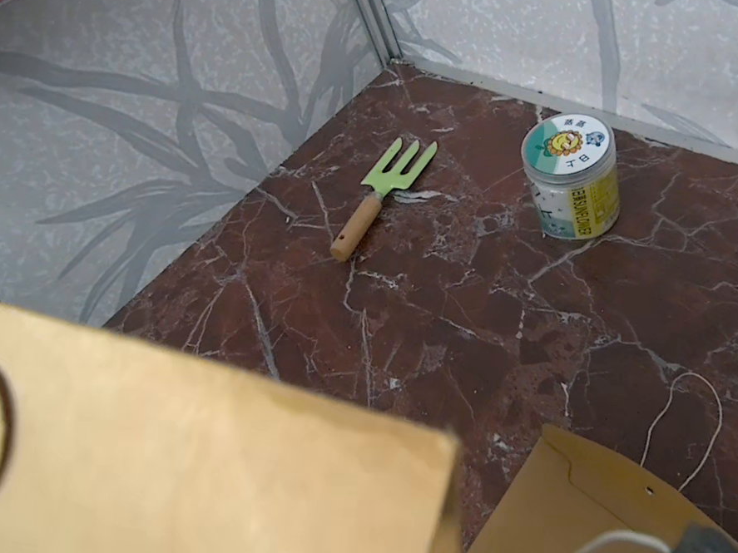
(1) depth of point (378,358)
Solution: 54.3 centimeters.
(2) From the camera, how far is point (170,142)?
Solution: 76.2 centimeters.
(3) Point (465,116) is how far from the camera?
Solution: 70.4 centimeters.
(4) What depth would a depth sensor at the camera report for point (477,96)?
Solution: 71.7 centimeters.
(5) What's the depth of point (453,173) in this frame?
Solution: 65.3 centimeters.
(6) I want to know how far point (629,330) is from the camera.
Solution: 45.5 centimeters.
